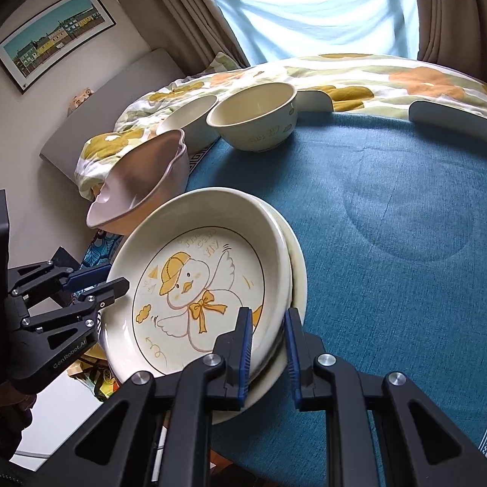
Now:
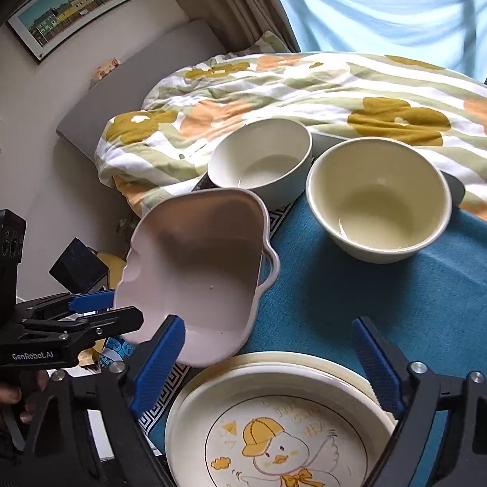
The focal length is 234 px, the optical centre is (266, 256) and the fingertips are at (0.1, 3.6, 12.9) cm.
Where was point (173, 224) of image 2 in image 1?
[134, 169]
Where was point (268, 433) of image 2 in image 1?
[179, 265]
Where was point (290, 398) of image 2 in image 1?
[195, 230]
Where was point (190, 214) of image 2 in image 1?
[145, 160]
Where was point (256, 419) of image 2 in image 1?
[171, 257]
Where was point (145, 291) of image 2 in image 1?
[112, 210]
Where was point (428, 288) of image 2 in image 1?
[307, 156]
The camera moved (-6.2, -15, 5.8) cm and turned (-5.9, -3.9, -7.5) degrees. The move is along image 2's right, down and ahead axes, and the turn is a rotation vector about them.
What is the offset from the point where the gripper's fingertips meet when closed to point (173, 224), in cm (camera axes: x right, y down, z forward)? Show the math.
Same point in image 1: (134, 169)
Lens distortion: too large to triangulate
Estimated depth ≈ 22.9 cm
Right of the camera ≈ -9.7 cm
Down from the camera ≈ -3.4 cm
Offset = (right, down, depth) - fingertips = (-9.7, -3.4, 22.9) - (0.1, 3.6, 12.9) = (-9.8, -7.0, 10.0) cm
Between the fingers? no
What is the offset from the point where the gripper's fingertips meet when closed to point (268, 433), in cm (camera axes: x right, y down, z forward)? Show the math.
Same point in image 1: (179, 265)
Lens distortion: too large to triangulate
Estimated depth ≈ 13.4 cm
Right of the camera ≈ 0.2 cm
Down from the camera ≈ 12.9 cm
Offset = (right, down, depth) - fingertips = (0.2, 12.9, 13.4) - (0.1, 3.6, 12.9) = (0.1, 9.3, 0.5) cm
Between the fingers? no
